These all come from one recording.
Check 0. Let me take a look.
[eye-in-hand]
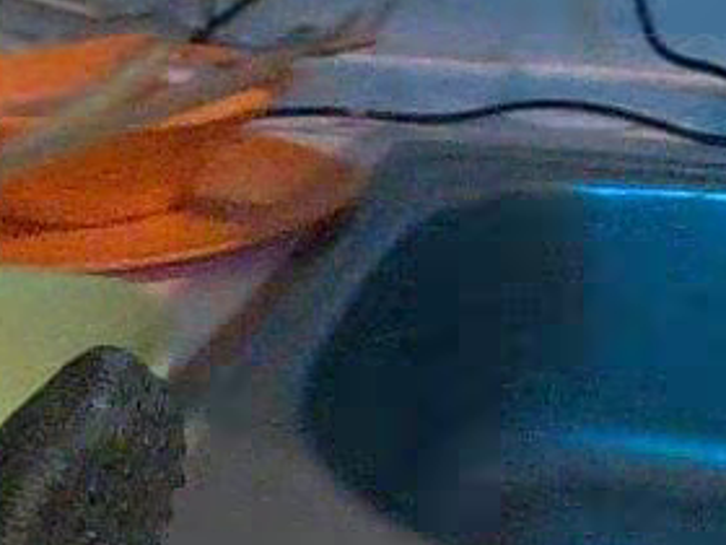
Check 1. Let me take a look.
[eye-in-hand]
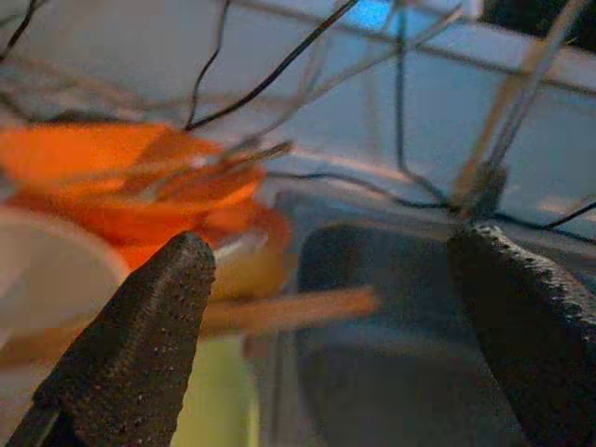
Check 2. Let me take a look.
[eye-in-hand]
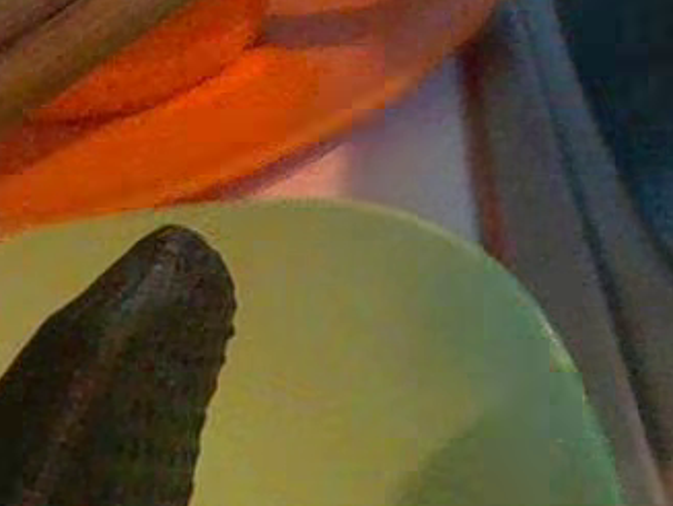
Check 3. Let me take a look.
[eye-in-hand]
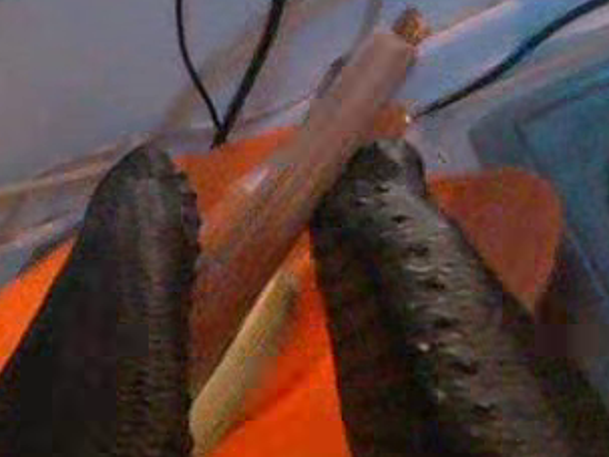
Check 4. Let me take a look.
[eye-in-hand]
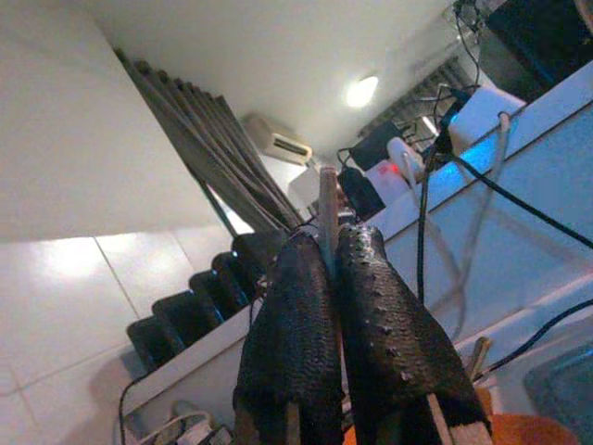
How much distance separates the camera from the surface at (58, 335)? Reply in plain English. The surface at (58, 335) has a depth from the camera of 70.5cm.
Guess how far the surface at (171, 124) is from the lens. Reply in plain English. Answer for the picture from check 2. The surface at (171, 124) lies at roughly 23.1cm from the camera.
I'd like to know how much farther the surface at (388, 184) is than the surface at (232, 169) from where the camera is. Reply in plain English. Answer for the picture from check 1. The depth gap between the surface at (232, 169) and the farther surface at (388, 184) is 17.0cm.
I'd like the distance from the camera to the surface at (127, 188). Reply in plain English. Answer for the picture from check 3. Looking through the camera, the surface at (127, 188) is about 8.8cm away.
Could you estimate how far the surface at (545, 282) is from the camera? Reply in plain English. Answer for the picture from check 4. The camera is separated from the surface at (545, 282) by 42.8cm.
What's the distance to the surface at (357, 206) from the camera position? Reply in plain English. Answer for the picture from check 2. From where the picture was taken, the surface at (357, 206) is about 16.0cm away.
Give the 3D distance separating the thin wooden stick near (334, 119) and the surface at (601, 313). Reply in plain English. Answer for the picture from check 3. The thin wooden stick near (334, 119) and the surface at (601, 313) sit about 17.2cm from each other.
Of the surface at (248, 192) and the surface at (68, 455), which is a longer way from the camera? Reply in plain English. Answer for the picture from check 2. Between the surface at (68, 455) and the surface at (248, 192), the one that lies farther from the camera is the surface at (248, 192).
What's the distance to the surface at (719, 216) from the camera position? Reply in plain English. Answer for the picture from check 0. The surface at (719, 216) appears at a camera distance of 52.6cm.
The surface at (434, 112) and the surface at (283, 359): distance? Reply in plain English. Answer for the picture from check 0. The surface at (283, 359) lies at a distance from the surface at (434, 112) of about 31.6cm.
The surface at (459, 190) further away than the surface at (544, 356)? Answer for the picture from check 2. yep
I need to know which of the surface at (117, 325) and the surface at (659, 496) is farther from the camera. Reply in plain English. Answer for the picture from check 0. Of the pair the surface at (117, 325) and the surface at (659, 496), the one farther out is the surface at (659, 496).
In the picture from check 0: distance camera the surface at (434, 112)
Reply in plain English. Looking through the camera, the surface at (434, 112) is about 63.3cm away.
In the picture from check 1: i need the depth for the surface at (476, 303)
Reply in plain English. The surface at (476, 303) appears at a camera distance of 8.8cm.
